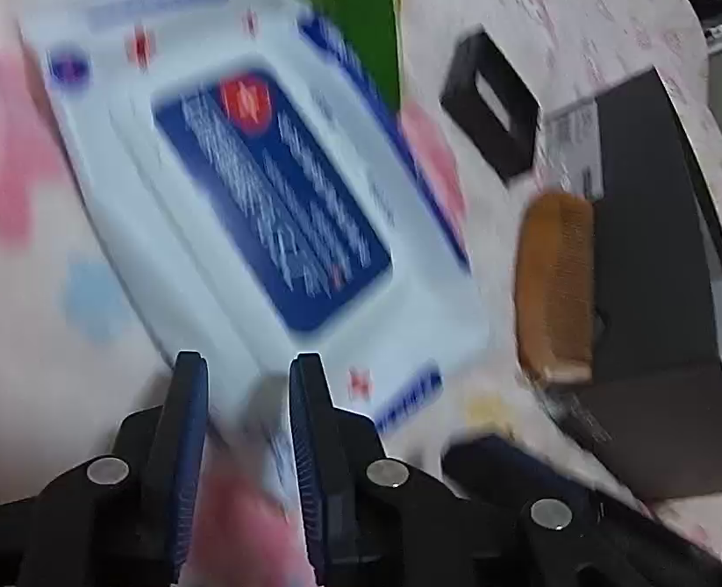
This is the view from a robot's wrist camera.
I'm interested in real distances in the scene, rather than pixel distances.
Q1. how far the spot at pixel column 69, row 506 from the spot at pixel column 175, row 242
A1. Approx. 7.5 centimeters

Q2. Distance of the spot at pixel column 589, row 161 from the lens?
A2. Approx. 35.3 centimeters

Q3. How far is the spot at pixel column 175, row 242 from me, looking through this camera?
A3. Approx. 12.5 centimeters

